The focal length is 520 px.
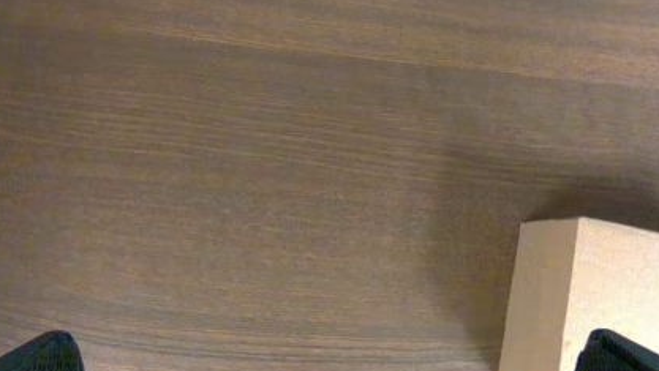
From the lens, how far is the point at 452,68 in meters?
0.46

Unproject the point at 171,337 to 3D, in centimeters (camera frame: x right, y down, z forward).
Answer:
(-12.8, 12.3, 42.2)

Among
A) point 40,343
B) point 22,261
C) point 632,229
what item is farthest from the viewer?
point 22,261

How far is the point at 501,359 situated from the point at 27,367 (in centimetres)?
40.9

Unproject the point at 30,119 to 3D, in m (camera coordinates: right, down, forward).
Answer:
(-0.256, -0.057, 0.440)

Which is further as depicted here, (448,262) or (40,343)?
(448,262)

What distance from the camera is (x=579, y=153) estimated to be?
0.45 m

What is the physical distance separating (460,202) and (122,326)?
0.30m

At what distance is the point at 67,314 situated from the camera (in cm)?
42.1

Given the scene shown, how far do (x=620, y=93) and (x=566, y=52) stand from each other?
6.2 centimetres

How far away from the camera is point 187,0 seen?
18.08 inches

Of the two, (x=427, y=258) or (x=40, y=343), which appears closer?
(x=40, y=343)

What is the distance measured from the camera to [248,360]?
421 mm

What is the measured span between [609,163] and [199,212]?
14.30 inches

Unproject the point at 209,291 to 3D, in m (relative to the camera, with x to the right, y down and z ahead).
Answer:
(-0.099, 0.087, 0.427)

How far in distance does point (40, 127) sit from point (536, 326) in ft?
1.42

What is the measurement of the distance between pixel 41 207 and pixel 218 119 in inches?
6.46

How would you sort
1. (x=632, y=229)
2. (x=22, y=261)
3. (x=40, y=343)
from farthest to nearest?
(x=22, y=261), (x=632, y=229), (x=40, y=343)

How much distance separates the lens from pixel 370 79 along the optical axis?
1.496ft

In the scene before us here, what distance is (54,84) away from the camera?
0.45 meters

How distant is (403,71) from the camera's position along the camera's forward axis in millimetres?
458

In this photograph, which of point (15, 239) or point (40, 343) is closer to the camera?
point (40, 343)

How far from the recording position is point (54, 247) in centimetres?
42.8
